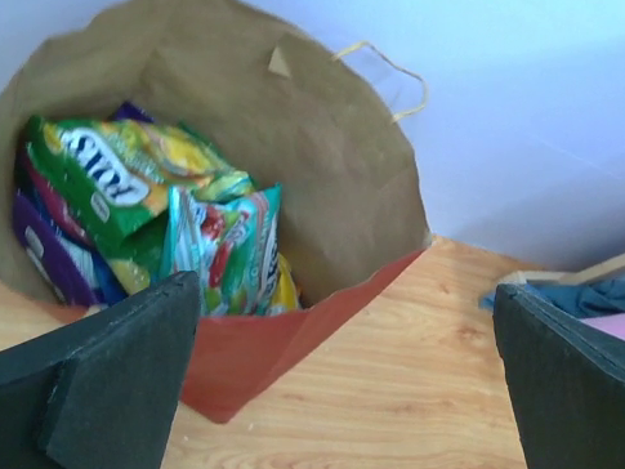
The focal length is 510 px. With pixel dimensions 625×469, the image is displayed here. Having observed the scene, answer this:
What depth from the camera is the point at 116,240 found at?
360 mm

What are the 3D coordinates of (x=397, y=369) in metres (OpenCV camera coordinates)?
(0.106, 0.167, 0.622)

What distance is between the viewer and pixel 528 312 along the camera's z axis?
11.7 centimetres

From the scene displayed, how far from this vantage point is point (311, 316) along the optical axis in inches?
11.97

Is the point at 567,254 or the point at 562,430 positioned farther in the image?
the point at 567,254

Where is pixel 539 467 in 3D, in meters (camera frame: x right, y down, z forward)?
(0.051, 0.052, 0.110)

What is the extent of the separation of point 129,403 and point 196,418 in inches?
16.26

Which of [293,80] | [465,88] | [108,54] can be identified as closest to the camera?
[108,54]

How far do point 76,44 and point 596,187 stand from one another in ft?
2.026

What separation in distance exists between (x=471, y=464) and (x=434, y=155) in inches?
15.11

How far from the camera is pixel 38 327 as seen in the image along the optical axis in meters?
0.458

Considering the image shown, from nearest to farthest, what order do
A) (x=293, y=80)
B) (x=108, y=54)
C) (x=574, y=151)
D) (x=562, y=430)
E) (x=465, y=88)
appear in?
(x=562, y=430)
(x=108, y=54)
(x=293, y=80)
(x=465, y=88)
(x=574, y=151)

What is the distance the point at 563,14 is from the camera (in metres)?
0.416

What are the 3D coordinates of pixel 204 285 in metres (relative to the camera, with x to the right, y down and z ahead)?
(-0.084, 0.040, 0.402)

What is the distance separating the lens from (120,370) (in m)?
0.102

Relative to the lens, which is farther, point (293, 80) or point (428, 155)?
point (428, 155)

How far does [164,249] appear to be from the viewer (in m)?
0.379

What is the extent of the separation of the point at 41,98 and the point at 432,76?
1.108 ft

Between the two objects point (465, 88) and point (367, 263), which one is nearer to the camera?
point (367, 263)

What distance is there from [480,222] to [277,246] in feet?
1.135

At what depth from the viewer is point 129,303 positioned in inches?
4.64

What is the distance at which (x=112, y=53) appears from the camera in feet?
1.269

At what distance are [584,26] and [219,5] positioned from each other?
31.5 cm
